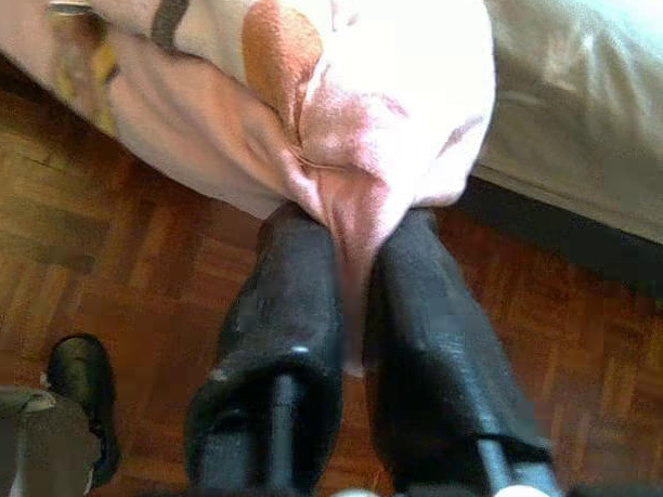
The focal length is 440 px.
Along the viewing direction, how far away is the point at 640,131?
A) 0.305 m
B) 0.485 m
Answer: B)
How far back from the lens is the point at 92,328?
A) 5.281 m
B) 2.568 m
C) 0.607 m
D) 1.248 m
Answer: C)
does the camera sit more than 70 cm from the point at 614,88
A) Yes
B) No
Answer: B)
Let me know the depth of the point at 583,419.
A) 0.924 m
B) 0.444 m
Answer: A)
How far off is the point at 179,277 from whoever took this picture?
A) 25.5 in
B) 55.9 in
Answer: A)
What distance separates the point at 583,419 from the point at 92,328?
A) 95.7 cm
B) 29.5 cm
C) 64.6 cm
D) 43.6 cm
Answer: A)
